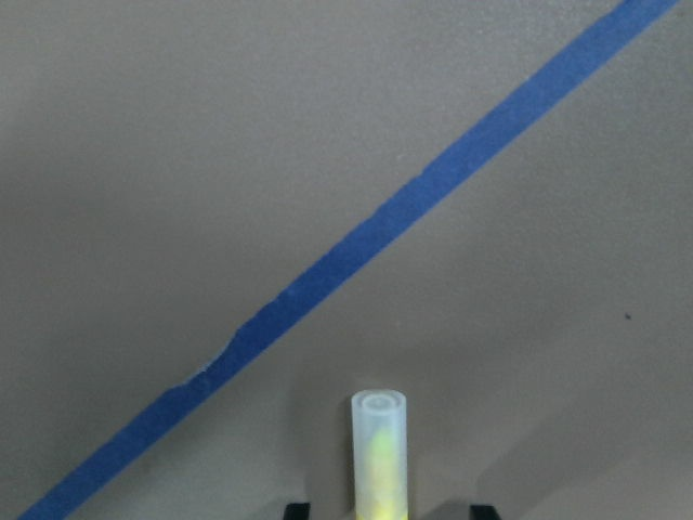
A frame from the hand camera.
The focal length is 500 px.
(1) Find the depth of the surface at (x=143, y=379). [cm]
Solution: 15 cm
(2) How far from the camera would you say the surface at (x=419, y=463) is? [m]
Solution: 0.15 m
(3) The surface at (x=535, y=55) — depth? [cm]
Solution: 13 cm
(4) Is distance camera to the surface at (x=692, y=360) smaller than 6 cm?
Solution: no
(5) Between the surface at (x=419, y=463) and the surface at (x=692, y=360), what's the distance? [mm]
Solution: 86 mm
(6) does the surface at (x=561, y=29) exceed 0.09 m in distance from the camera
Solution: yes
